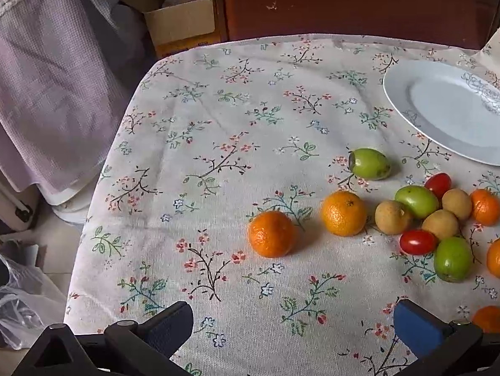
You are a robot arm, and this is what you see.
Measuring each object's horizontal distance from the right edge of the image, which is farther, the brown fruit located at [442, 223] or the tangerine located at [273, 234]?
the tangerine

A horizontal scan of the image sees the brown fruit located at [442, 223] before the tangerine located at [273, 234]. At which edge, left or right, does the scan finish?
left

